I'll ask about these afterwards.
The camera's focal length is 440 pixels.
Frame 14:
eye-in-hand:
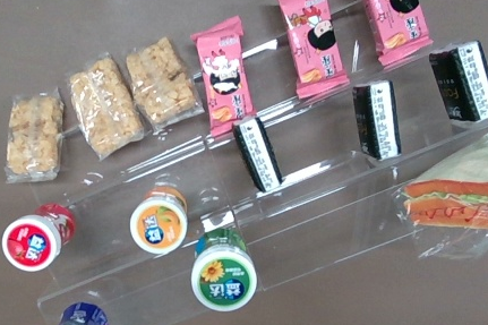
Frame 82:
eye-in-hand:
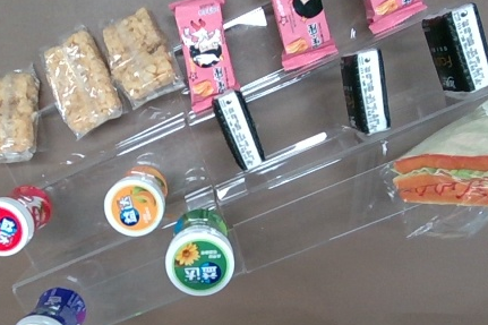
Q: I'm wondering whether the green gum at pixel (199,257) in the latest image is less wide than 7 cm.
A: Yes
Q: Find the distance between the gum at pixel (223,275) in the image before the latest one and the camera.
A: 36.6 cm
